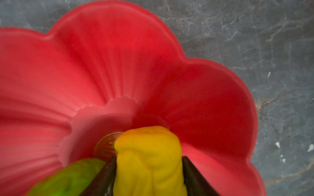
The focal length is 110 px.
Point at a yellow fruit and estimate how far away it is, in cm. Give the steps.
Position in the image: (149, 161)
Edges: (116, 160), (182, 160)
Apparent size = 182 - 116 = 66 px
Physical size ≈ 4.6 cm
Distance from the camera = focal length × physical size / apparent size = 110 × 4.6 / 66 = 7.7 cm
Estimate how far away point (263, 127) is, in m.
0.14
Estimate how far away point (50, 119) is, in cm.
10.7
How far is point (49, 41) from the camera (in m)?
0.07
